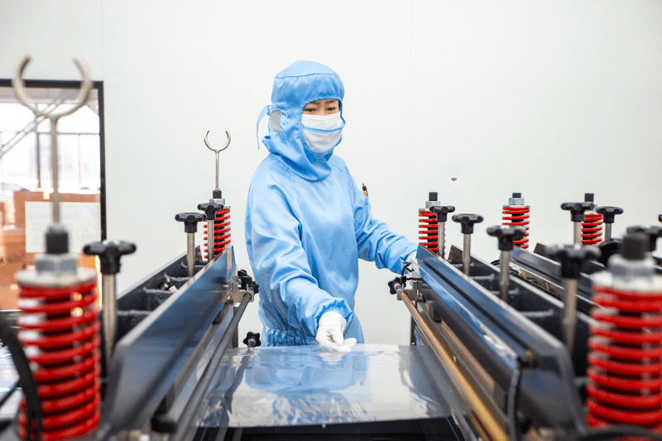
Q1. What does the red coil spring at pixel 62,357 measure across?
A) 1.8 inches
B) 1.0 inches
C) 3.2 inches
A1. C

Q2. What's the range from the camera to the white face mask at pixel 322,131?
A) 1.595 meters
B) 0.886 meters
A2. A

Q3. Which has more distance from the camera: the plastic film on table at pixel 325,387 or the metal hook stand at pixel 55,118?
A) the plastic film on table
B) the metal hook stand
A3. A

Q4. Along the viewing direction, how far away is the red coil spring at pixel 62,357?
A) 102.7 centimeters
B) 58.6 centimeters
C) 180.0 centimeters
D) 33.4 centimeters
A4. B

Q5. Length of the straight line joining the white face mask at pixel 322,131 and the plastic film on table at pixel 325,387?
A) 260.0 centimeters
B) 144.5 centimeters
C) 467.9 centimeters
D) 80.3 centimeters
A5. D

